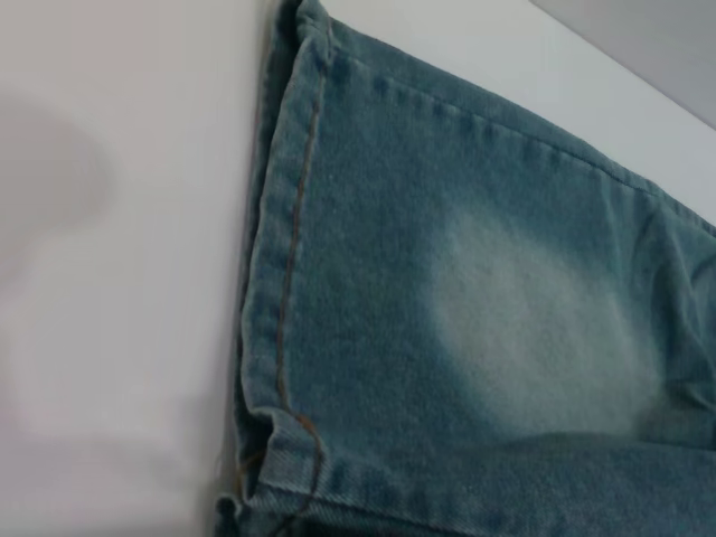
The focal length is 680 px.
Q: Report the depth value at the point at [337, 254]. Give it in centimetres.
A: 23.7 cm
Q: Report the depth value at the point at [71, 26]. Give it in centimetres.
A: 20.1 cm
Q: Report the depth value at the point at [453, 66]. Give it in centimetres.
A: 32.6 cm
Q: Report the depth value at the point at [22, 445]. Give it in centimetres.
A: 16.3 cm
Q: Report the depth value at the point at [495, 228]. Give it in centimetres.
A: 30.3 cm
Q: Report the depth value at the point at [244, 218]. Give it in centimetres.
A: 22.2 cm
